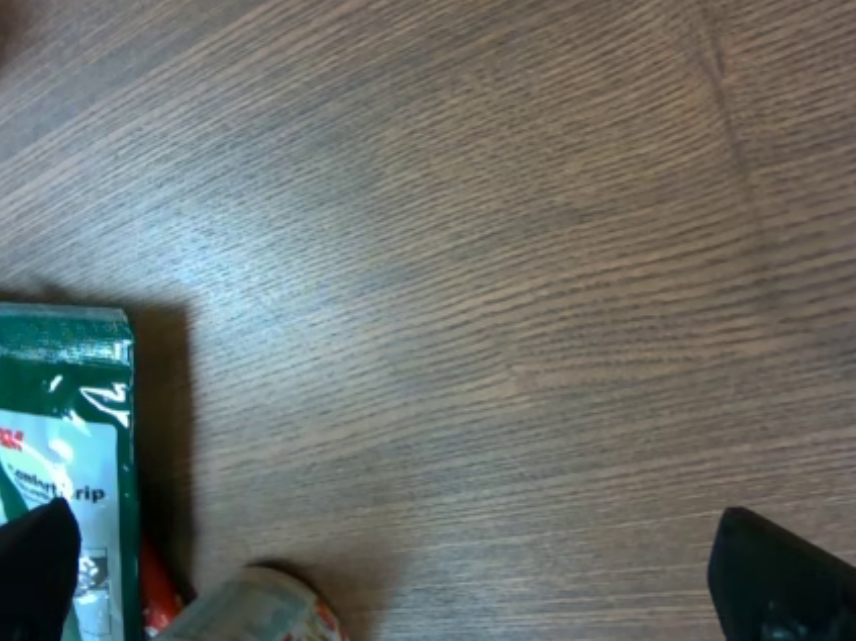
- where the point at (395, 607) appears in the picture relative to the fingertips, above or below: below
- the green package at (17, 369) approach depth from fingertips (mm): 141
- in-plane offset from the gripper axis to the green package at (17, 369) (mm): 144 left / 56 down
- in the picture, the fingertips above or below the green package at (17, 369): below
